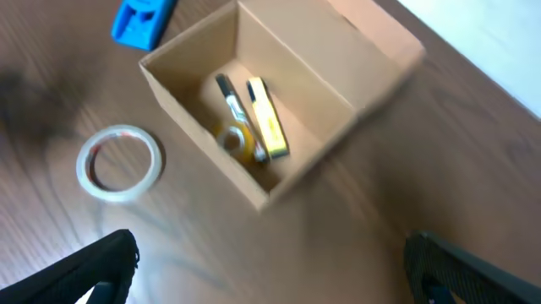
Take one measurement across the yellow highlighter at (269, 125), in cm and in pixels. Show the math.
Real size ≈ 11.7 cm
Endpoints: (254, 78), (280, 156)
Size in pixels = √((280 - 254)² + (156 - 78)²) = 82 px
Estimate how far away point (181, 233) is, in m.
0.32
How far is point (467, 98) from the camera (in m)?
0.45
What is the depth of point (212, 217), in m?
0.33
